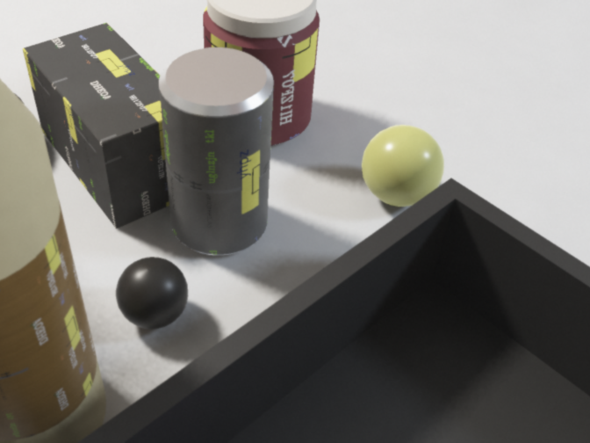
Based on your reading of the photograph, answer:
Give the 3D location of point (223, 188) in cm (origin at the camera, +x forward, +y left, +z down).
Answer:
(43.6, 4.3, -2.0)

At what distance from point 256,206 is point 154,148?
0.077 metres

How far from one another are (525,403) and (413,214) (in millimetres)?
123

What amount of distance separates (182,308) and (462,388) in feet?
0.549

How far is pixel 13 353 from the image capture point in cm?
29.8

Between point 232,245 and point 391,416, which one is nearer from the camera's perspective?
point 391,416

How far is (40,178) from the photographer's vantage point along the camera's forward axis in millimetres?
267

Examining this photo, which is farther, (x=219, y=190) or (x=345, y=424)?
(x=219, y=190)

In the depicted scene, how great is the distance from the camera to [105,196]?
48.1 centimetres

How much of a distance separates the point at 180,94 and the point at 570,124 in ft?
1.158

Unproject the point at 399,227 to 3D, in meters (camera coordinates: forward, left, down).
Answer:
(0.406, -0.058, 0.003)

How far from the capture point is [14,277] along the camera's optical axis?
0.273m

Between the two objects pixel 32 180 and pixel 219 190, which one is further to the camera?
pixel 219 190

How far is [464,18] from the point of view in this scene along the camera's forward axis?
0.717 meters

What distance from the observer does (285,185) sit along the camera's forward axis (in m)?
0.534

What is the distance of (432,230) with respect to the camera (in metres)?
0.428

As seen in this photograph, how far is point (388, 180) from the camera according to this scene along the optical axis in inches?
19.35
